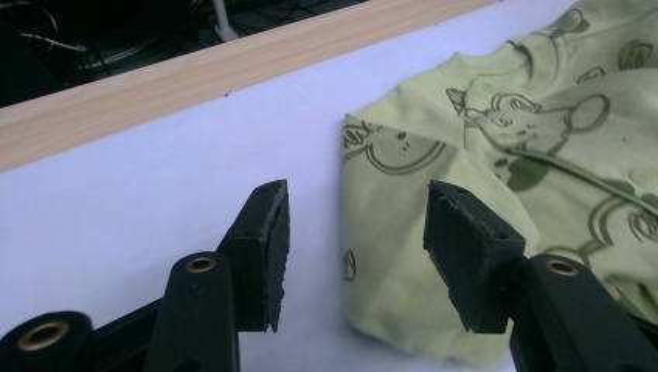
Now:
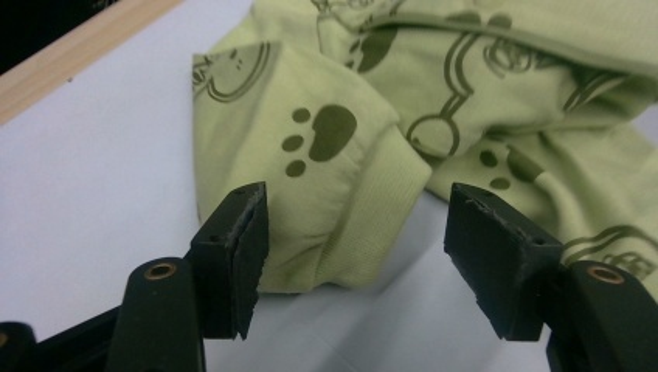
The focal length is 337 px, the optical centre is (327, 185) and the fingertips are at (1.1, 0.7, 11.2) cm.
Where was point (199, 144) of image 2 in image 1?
[354, 202]
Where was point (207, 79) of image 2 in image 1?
[365, 144]
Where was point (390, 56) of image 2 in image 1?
[540, 187]
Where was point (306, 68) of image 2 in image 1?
[475, 177]
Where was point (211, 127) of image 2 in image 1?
[370, 191]
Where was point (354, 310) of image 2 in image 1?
out of view
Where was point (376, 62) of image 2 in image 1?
[526, 187]
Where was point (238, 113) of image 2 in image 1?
[402, 189]
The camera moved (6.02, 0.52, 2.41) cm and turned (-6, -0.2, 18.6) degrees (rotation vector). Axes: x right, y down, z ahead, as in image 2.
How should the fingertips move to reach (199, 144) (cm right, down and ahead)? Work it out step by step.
In image 1: (354, 202)
Lens distortion: small
With the camera's turn undone = (354, 202) rotated by (6, 0.2, -18.6) degrees = (354, 158)
Disparity in x = 354 - 199 = 155 px
Pixels from centre = 354 - 327 = 27 px
Depth = (focal length * move right - pixels from centre * move ahead) / disparity = (337 * 6.02 - 27 * 2.41) / 155 = (2028.74 - 65.07) / 155 = 1963.67 / 155 = 12.7 cm
Right of the camera = (x - centre x) * depth / focal length = (199 - 327) * 12.7 / 337 = -4.8 cm
Down from the camera = (y - centre y) * depth / focal length = (144 - 185) * 12.7 / 337 = -1.5 cm
From the fingertips = (right, down, depth) - fingertips = (-4.8, -1.5, 12.7) - (1.1, 0.7, 11.2) = (-5.9, -2.2, 1.5) cm
Between the fingers? no
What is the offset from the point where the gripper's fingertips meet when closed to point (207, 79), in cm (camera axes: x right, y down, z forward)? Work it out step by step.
In image 1: (365, 144)
Lens distortion: small
With the camera's turn undone = (365, 144) rotated by (6, 0.2, -18.6) degrees = (346, 98)
Disparity in x = 346 - 207 = 139 px
Pixels from centre = 346 - 327 = 19 px
Depth = (focal length * move right - pixels from centre * move ahead) / disparity = (337 * 6.02 - 19 * 2.41) / 139 = (2028.74 - 45.79) / 139 = 1982.95 / 139 = 14.3 cm
Right of the camera = (x - centre x) * depth / focal length = (207 - 327) * 14.3 / 337 = -5.1 cm
Down from the camera = (y - centre y) * depth / focal length = (79 - 185) * 14.3 / 337 = -4.5 cm
From the fingertips = (right, down, depth) - fingertips = (-5.1, -4.5, 14.3) - (1.1, 0.7, 11.2) = (-6.2, -5.2, 3.1) cm
Between the fingers? no
